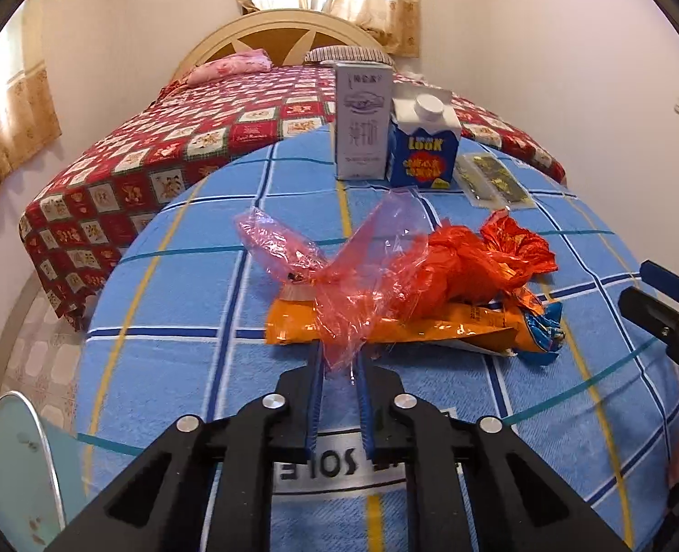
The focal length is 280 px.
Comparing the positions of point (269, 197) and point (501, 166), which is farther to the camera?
point (501, 166)

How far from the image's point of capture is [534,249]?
0.189m

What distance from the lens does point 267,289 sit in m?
0.184

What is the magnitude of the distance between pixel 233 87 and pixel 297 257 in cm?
137.6

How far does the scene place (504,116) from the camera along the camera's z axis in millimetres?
1602

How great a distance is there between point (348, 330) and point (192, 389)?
0.303ft

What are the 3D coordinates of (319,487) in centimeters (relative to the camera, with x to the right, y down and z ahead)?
(-0.9, 9.6, 10.1)

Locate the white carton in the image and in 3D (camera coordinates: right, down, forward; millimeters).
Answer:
(363, 121), at (24, -154, 250)

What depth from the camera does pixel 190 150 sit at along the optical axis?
0.451m

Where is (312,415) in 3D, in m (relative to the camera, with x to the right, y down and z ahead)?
(-0.008, 0.040, 0.074)

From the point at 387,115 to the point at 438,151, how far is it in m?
0.066

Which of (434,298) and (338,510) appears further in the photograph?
(434,298)

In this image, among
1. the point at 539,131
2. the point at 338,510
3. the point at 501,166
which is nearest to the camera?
the point at 338,510

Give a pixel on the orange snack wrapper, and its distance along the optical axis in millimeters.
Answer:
(428, 328), 137 millimeters

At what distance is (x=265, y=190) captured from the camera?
0.272 m

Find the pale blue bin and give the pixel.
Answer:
(16, 471)

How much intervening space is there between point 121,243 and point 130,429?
0.675 metres

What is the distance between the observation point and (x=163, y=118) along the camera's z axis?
0.734 m

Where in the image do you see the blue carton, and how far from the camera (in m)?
[423,149], 0.260 m

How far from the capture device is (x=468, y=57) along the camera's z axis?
1.735m

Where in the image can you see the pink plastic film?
(338, 276)

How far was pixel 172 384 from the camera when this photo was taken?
129 millimetres

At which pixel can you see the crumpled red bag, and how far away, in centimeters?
(464,267), 14.9 centimeters
